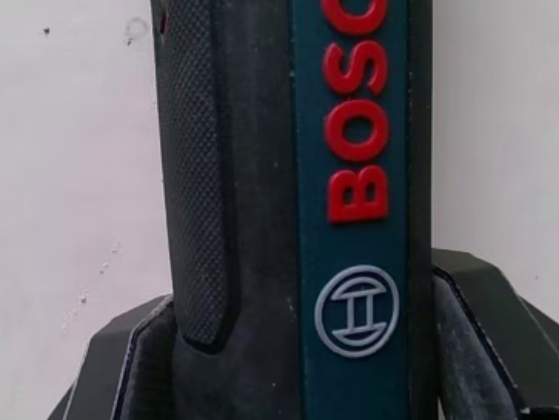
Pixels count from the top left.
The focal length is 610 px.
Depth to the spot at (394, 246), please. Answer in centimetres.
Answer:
7.5 centimetres
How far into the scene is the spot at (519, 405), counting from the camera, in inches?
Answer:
2.4 inches
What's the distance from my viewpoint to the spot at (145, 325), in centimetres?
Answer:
8.2 centimetres
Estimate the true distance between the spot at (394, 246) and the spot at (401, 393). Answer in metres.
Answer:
0.020 metres
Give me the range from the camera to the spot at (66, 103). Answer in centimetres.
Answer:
10.2 centimetres
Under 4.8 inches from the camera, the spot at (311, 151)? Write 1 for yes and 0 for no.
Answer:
1
